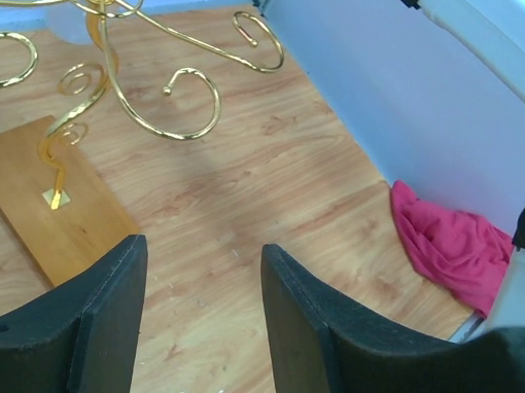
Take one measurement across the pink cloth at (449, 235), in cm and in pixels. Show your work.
Real size ~ 13.0 cm
Edge pixels: (422, 275), (466, 212)
Size in the image = sqrt((466 - 422)**2 + (275 - 212)**2) = 77 px
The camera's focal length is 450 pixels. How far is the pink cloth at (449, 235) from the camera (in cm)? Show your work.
Distance from the camera = focal length * real size / size in the image = 450 * 13.0 / 77 = 76.0 cm
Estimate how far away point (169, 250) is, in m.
0.567
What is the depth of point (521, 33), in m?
0.318
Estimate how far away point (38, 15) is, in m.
0.672
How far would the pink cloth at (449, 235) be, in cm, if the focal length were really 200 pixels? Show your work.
Distance from the camera = focal length * real size / size in the image = 200 * 13.0 / 77 = 33.8 cm
